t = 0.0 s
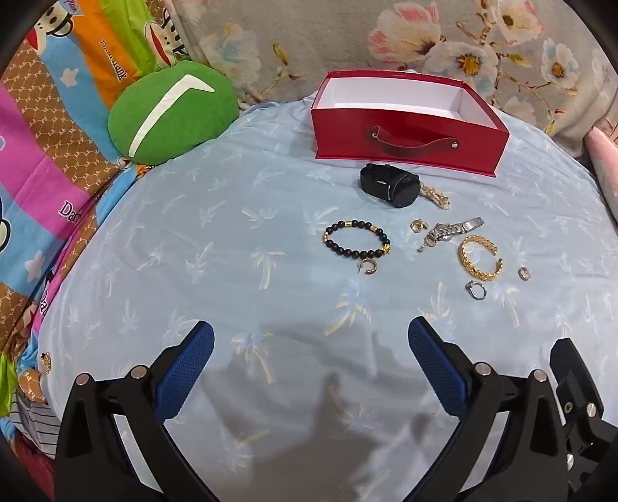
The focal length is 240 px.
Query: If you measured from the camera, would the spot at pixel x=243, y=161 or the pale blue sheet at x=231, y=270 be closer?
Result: The nearer one is the pale blue sheet at x=231, y=270.
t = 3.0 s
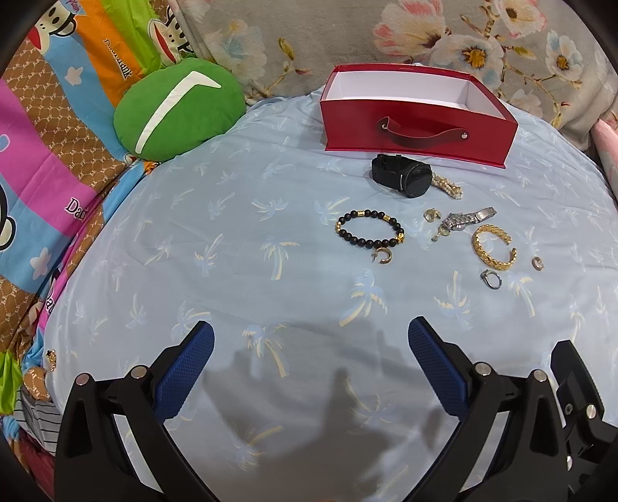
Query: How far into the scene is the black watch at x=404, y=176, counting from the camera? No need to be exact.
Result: About 25 centimeters.
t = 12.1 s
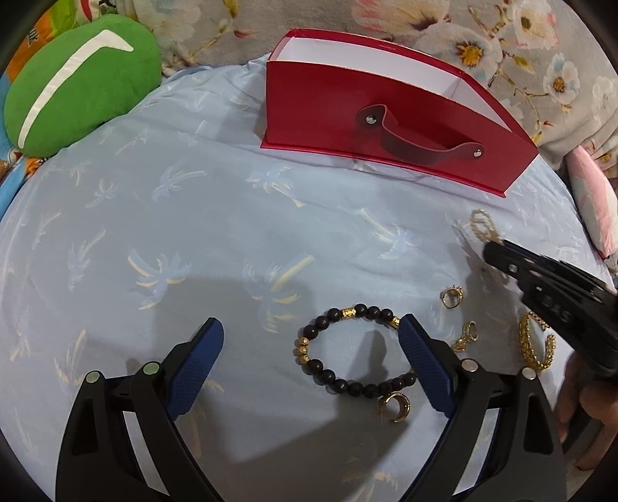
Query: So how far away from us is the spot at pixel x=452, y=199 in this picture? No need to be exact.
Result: It's about 21 centimeters away.
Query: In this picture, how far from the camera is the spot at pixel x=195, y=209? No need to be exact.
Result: Maybe 16 centimeters.
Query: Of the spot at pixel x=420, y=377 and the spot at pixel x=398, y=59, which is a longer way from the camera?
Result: The spot at pixel x=398, y=59, by depth.
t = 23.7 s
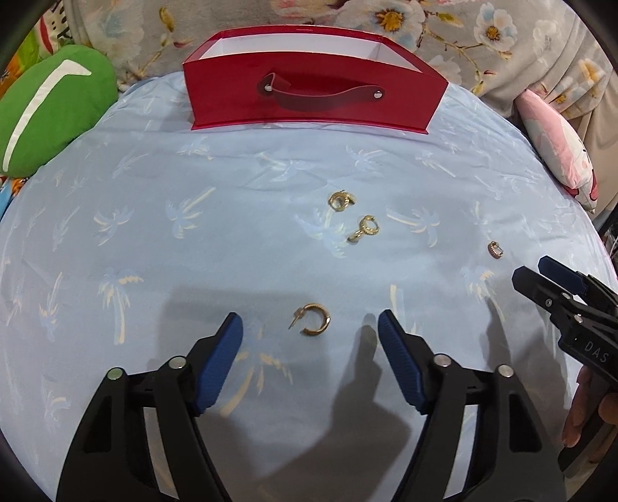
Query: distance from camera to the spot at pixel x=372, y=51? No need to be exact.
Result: Roughly 35 centimeters from the viewpoint.
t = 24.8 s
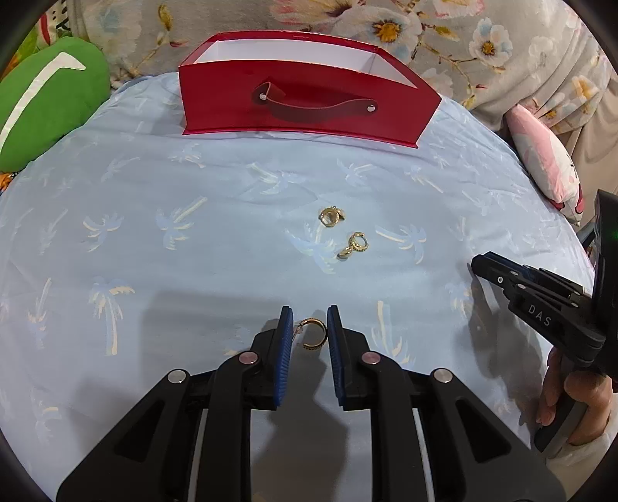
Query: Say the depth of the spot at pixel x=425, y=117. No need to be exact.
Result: Estimated at 26 centimeters.
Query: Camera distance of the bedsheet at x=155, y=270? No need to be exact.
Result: Around 13 centimeters.
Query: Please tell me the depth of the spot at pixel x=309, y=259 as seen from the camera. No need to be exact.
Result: Roughly 16 centimeters.
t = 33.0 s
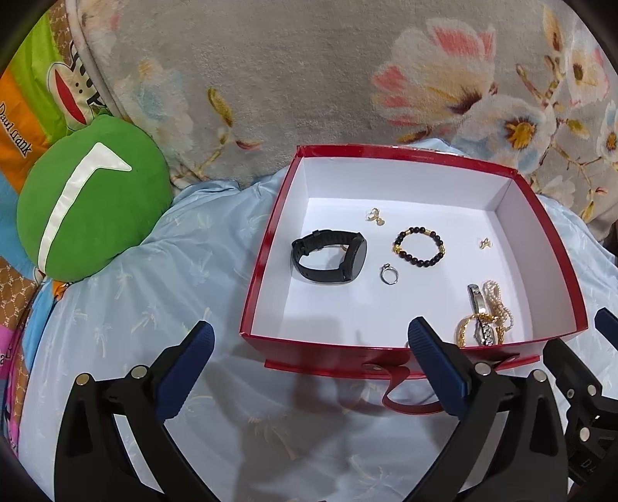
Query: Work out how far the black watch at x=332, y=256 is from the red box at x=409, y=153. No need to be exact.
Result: My estimate is 16 centimeters.
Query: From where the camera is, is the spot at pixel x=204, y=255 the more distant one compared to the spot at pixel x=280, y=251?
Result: yes
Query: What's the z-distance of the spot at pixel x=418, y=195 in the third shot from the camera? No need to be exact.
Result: It's 20 centimeters away.
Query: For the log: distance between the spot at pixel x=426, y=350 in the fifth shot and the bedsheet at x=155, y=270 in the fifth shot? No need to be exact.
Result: Roughly 19 centimeters.
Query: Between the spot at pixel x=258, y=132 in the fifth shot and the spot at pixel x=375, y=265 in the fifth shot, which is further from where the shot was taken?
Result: The spot at pixel x=258, y=132 in the fifth shot, I'd say.
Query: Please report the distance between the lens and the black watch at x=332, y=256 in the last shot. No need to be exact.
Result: Roughly 28 centimeters from the viewpoint.
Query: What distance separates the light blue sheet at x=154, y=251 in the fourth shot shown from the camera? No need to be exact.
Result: Depth: 14 centimeters.
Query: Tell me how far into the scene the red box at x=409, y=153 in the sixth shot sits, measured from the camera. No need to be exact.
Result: Looks like 26 centimeters.
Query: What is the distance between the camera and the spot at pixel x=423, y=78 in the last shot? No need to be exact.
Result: The depth is 22 centimeters.
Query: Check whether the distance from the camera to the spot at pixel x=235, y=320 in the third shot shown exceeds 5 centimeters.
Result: yes
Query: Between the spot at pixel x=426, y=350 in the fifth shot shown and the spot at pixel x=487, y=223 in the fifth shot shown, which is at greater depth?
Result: The spot at pixel x=487, y=223 in the fifth shot shown, by depth.
